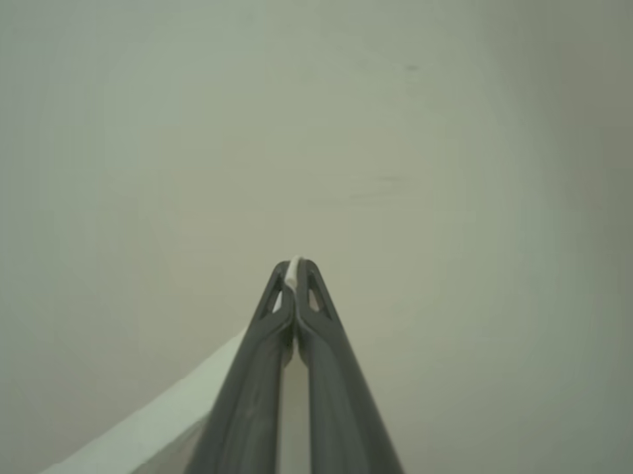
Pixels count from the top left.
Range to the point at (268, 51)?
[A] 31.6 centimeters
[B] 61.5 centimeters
A
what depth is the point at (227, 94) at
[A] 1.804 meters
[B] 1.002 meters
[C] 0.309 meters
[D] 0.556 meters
C
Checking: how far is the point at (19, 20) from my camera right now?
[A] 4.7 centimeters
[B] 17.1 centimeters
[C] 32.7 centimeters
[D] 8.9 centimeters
C
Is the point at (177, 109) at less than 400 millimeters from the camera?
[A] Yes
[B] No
A
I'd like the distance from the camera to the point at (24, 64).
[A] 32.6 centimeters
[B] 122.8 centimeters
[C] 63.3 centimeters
A
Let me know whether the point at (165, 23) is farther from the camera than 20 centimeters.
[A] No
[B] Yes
B
